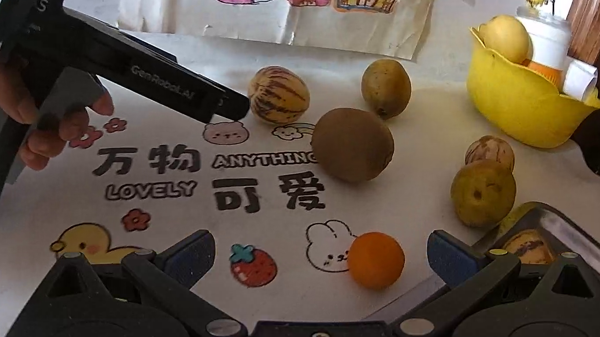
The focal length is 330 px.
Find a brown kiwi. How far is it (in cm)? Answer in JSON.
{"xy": [352, 143], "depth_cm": 22.6}
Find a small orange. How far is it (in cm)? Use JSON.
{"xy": [377, 258], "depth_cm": 17.1}
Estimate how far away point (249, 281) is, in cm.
16.7
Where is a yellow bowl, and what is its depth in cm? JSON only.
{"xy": [509, 93], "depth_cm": 32.2}
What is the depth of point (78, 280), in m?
0.063
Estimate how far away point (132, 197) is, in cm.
19.0
